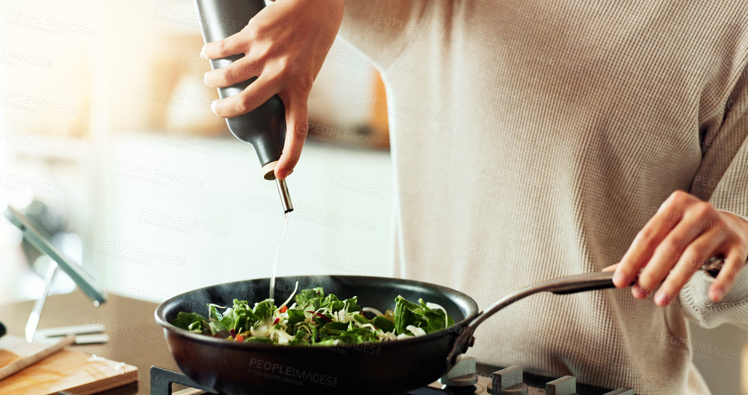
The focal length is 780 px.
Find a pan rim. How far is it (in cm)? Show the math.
Position in the image: (342, 347)
Opposite edges: (161, 324), (477, 313)
Size in pixels = sqrt((477 - 161)^2 + (324 - 313)^2) = 316 px
Actual size ≈ 26.9 cm
Distance = focal length * actual size / size in pixels = 780 * 26.9 / 316 = 66.4 cm
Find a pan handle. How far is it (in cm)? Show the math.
Position in the image: (552, 288)
Opposite edges: (453, 344), (720, 256)
Size in pixels = sqrt((720 - 453)^2 + (344 - 256)^2) = 281 px
Actual size ≈ 25.0 cm
Distance = focal length * actual size / size in pixels = 780 * 25.0 / 281 = 69.4 cm
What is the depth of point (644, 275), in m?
0.700
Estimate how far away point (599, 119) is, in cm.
98.6
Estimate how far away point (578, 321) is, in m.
1.010
